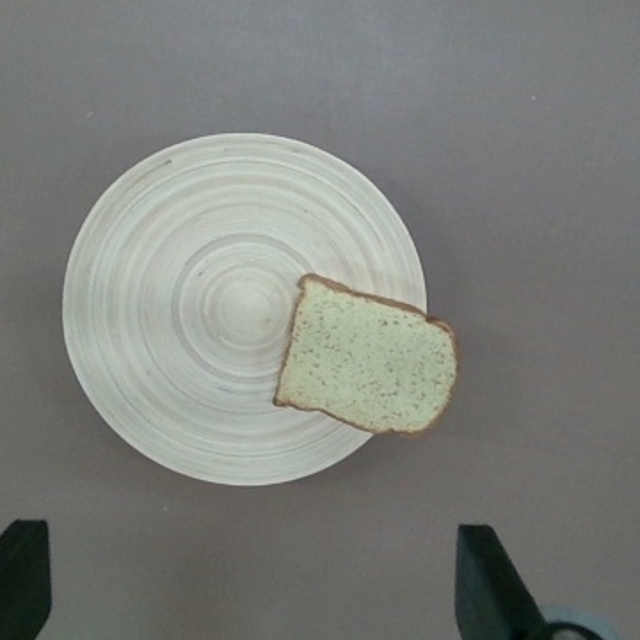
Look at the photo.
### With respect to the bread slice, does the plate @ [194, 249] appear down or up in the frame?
up

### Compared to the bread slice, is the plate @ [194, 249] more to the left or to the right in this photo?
left

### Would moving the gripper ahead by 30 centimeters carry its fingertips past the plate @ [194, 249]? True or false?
false

